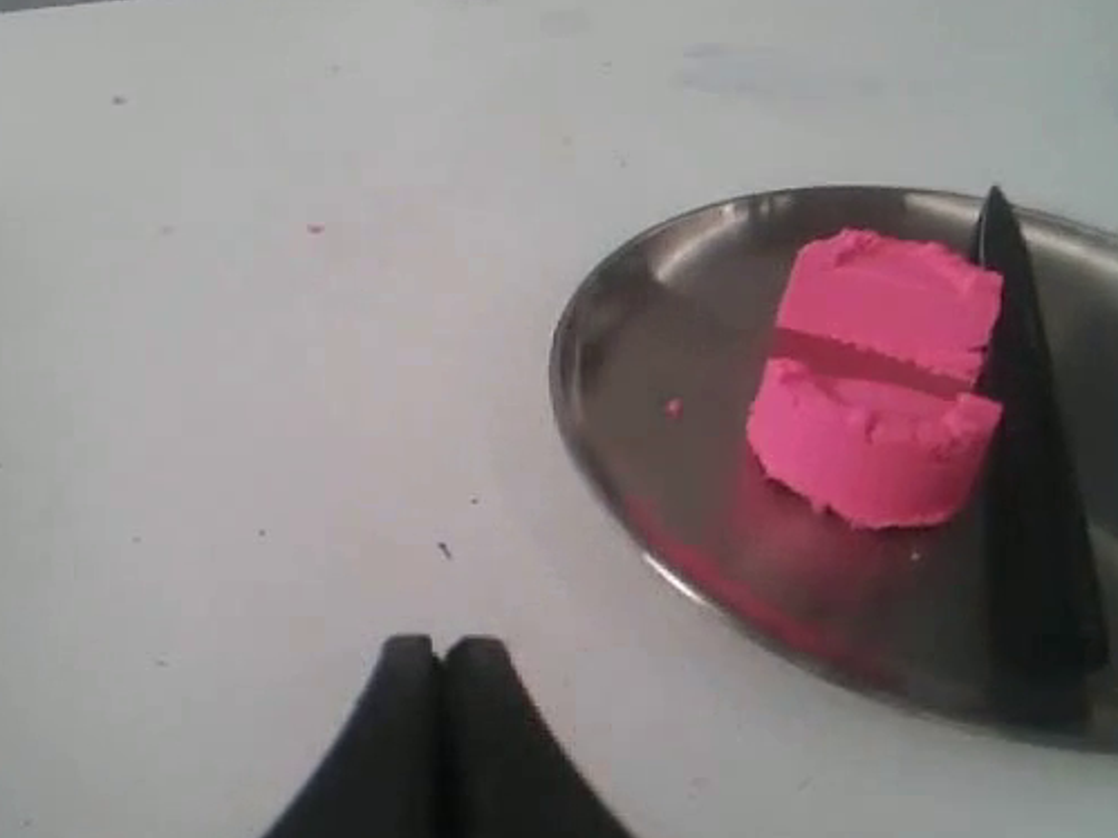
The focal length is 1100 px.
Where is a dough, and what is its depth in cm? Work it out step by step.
Position in the image: (863, 447)
Endpoints: (855, 523), (881, 382)
Apparent size = √((881 − 855)² + (523 − 382)²) = 143 px
Physical size ≈ 4.3 cm
Distance = focal length × physical size ÷ apparent size = 1100 × 4.3 ÷ 143 = 33.1 cm
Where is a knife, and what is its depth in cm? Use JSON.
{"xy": [1036, 498], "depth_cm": 33.6}
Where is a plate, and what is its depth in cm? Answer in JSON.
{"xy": [657, 339], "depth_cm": 39.2}
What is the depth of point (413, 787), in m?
0.085
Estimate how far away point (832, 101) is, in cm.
54.6
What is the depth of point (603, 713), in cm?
27.6
